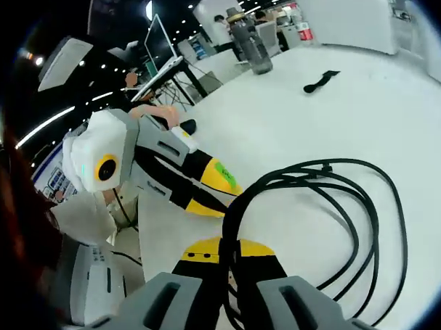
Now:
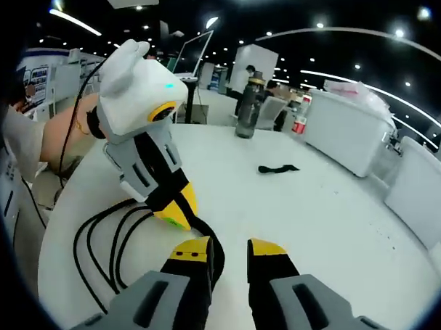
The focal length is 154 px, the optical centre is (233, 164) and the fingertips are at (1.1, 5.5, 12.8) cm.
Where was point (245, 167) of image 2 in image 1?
[291, 96]
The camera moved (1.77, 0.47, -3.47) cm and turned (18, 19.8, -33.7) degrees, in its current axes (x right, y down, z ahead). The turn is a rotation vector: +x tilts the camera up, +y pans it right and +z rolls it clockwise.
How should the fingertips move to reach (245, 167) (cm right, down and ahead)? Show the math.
Same point in image 1: (291, 96)
Lens distortion: too large to triangulate
Depth by eye ≈ 35.2 cm
Right of the camera = (x − centre x) × depth / focal length = (245 − 233) × 35.2 / 154 = 2.7 cm
Down from the camera = (y − centre y) × depth / focal length = (167 − 164) × 35.2 / 154 = 0.7 cm
Offset = (right, down, depth) − fingertips = (2.7, 0.7, 35.2) − (1.1, 5.5, 12.8) = (1.6, -4.8, 22.4) cm
Between the fingers? no
